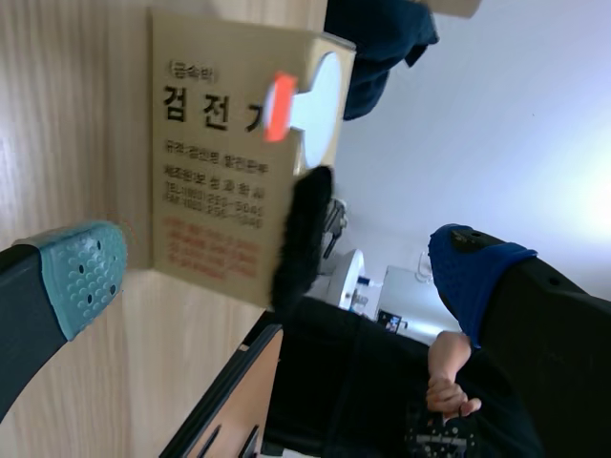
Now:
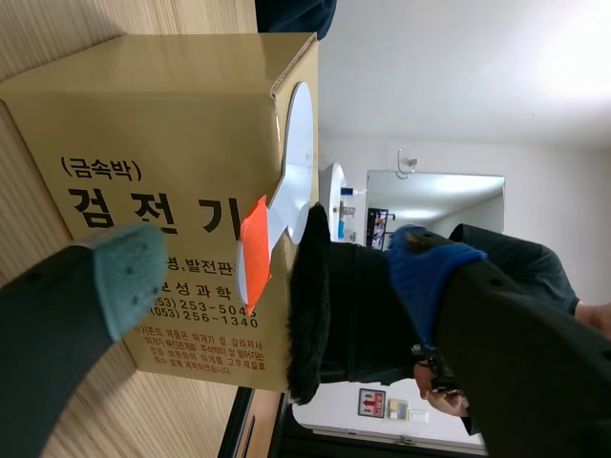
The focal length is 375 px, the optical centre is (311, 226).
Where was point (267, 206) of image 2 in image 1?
[295, 93]
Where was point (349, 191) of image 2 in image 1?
[366, 281]
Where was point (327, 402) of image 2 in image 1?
out of view
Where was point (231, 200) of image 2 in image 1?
hidden
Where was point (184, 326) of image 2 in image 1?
[204, 221]
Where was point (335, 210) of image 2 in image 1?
[348, 296]
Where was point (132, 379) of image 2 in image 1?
[145, 274]
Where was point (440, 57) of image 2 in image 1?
[472, 171]
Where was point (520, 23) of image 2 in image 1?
[547, 154]
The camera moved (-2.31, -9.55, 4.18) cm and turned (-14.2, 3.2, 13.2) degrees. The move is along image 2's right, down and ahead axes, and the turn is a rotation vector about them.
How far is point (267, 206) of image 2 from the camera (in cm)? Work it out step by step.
In image 1: (295, 93)
Lens distortion: small
Without the rotation = (295, 93) rotated by (14.2, -3.2, -13.2) degrees = (225, -14)
Disparity in y = -14 − 206 = -220 px
Pixels from centre = -14 − 226 = -240 px
Depth = (focal length × move down − pixels from centre × move ahead) / disparity = (375 × (-9.55) − (-240) × 4.18) / (-220) = (-3581.25 − (-1003.2)) / (-220) = -2578.05 / (-220) = 11.7 cm
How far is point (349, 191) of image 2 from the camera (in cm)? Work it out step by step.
In image 1: (366, 281)
Lens distortion: small
Without the rotation = (366, 281) rotated by (14.2, -3.2, -13.2) degrees = (345, 177)
Disparity in y = 177 − 191 = -14 px
Pixels from centre = 177 − 226 = -49 px
Depth = (focal length × move down − pixels from centre × move ahead) / disparity = (375 × (-9.55) − (-49) × 4.18) / (-14) = (-3581.25 − (-204.82)) / (-14) = -3376.43 / (-14) = 241.2 cm
